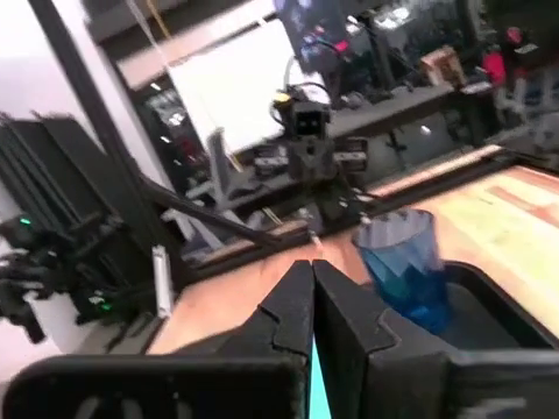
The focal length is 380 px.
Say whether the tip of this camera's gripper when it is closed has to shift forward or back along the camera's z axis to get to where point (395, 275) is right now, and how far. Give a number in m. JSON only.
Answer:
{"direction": "forward", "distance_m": 0.269}

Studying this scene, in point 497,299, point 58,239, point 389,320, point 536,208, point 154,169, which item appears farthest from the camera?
point 154,169

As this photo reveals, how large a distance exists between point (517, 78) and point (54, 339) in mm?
3459

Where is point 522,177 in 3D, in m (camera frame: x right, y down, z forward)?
(0.429, -0.057, 0.664)

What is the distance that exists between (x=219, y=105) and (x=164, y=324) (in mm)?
2652

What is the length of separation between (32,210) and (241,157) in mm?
1593

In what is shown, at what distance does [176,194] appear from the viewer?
762 millimetres

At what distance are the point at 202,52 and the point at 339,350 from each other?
3243 millimetres

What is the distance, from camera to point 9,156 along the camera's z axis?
247.0cm

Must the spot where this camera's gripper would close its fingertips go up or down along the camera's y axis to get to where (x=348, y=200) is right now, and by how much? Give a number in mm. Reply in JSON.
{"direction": "up", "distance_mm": 37}

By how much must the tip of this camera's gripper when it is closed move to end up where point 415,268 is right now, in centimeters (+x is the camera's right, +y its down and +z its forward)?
(12.4, 3.9, 26.2)

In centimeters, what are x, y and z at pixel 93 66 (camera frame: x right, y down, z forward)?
(-158.6, -121.7, 318.5)

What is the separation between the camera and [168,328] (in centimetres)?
66.0

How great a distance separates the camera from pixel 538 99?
2.922m

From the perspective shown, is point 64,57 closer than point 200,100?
Yes

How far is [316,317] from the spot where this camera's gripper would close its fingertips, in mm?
26

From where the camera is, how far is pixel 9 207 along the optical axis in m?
2.564

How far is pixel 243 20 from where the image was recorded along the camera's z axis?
119.47 inches

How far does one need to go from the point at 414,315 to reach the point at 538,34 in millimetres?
2180

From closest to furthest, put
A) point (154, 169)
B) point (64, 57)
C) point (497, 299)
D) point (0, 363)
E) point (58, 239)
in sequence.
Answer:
point (497, 299) < point (64, 57) < point (58, 239) < point (0, 363) < point (154, 169)

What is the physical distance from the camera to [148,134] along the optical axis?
354.6cm

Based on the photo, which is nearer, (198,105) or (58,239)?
(58,239)

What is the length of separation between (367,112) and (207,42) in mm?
2301

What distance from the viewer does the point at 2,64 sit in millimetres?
2729

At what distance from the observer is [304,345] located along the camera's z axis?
6.0 cm

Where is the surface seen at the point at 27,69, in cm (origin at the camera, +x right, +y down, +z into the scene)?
(-195.6, -108.8, 288.4)

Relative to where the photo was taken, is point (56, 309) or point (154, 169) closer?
point (56, 309)
